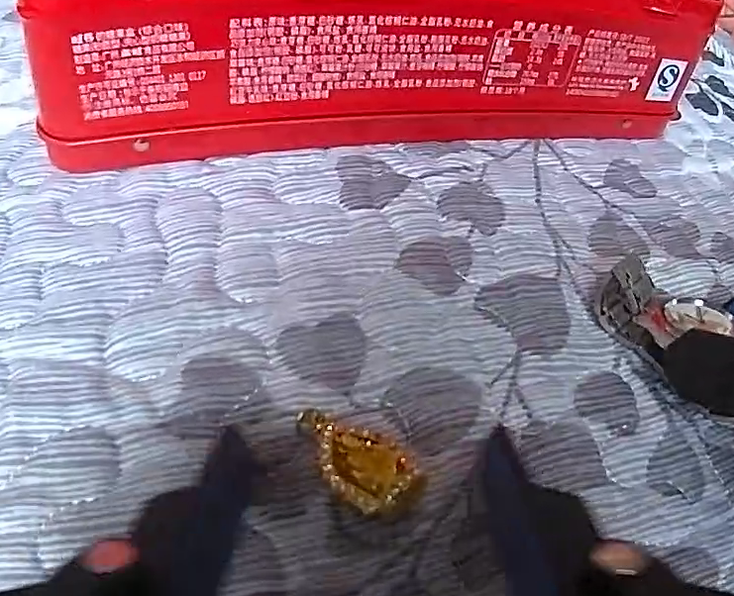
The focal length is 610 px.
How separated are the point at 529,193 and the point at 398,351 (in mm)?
81

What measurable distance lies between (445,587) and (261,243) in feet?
0.333

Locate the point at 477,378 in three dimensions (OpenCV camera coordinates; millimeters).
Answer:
(27, 20, 147)

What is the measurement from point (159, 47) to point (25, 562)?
131 millimetres

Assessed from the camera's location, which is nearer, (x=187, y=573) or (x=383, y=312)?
(x=187, y=573)

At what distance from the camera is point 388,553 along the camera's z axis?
11.7 cm

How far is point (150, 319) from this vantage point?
0.144m

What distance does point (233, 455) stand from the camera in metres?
0.111

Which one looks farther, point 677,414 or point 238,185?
point 238,185

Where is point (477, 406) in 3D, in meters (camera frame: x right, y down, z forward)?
(0.026, 0.026, 0.142)

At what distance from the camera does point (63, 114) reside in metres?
0.156

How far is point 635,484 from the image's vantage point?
5.24 inches

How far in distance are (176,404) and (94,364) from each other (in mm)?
24

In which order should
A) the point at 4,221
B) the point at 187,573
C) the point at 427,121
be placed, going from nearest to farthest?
the point at 187,573
the point at 4,221
the point at 427,121

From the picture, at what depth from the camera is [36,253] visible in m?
0.152

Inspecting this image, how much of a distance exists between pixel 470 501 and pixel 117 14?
5.79 inches

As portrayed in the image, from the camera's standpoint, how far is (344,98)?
7.09 inches

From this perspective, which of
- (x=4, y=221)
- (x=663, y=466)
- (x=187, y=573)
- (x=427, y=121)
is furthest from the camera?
(x=427, y=121)

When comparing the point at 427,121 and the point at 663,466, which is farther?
the point at 427,121

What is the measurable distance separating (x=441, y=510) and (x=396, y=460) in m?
0.014

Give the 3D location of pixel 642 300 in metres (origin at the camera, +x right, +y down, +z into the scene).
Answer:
(0.079, 0.001, 0.163)

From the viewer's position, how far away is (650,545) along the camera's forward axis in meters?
0.123

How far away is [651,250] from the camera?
7.37 inches
